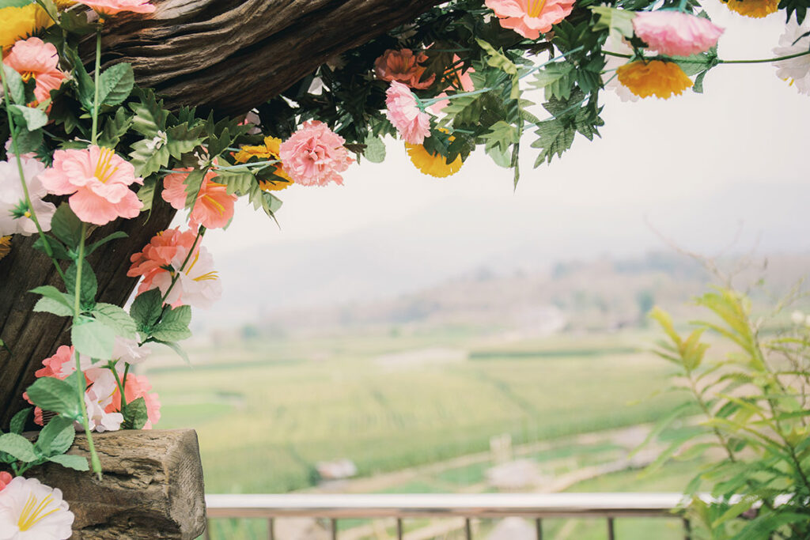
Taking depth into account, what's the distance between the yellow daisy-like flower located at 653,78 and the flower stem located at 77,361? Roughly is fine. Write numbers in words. five hundred fifty-eight millimetres
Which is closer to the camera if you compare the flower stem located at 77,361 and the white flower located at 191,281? the flower stem
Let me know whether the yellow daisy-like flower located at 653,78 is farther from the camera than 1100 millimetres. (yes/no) no
